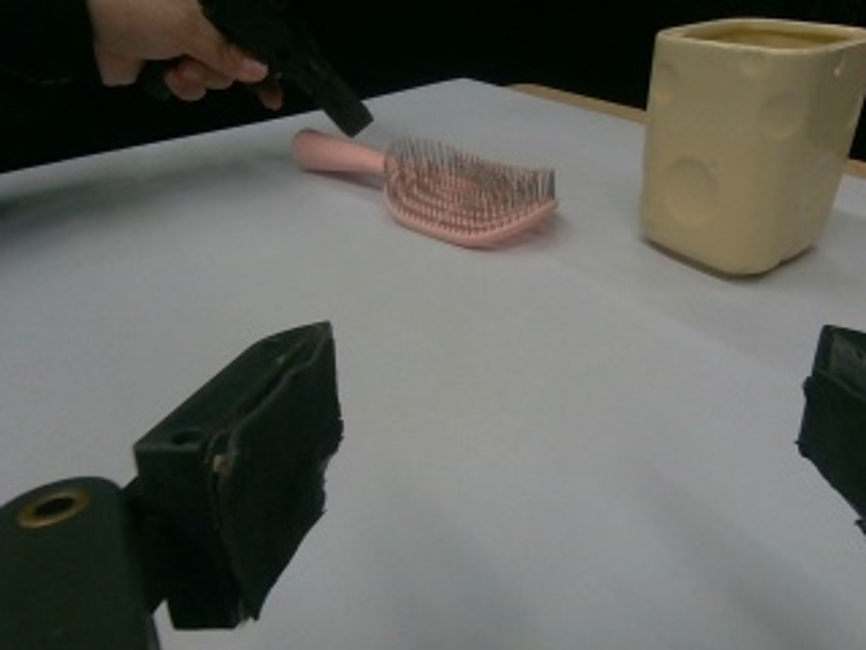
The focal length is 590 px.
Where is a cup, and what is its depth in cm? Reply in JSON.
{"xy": [753, 142], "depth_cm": 25.7}
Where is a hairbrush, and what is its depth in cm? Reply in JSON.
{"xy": [472, 199], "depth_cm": 36.2}
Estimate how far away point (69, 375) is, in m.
0.257
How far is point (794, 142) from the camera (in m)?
0.256
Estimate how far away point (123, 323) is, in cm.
28.9
